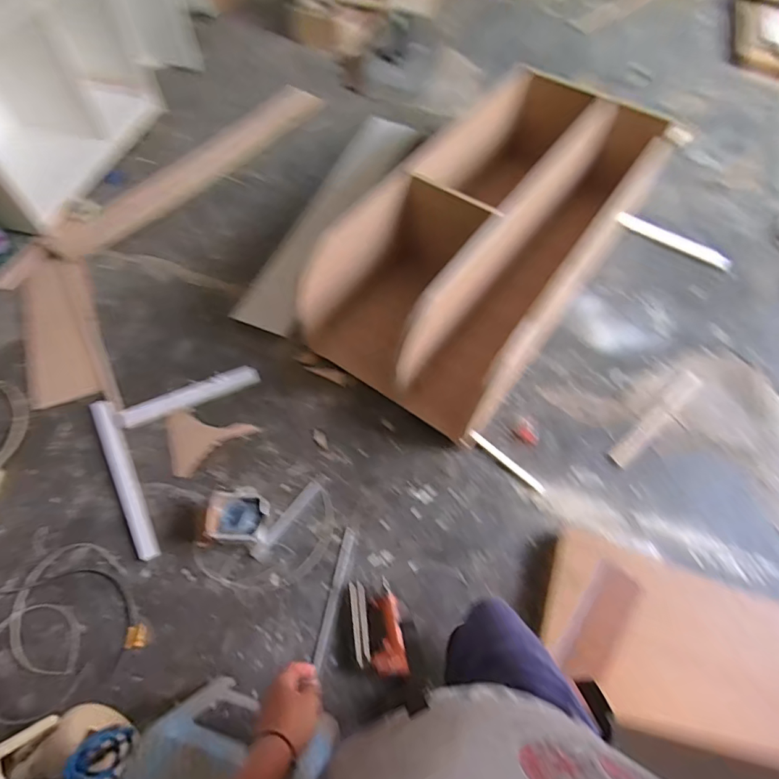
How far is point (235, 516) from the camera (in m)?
1.332
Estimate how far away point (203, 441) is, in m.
1.530
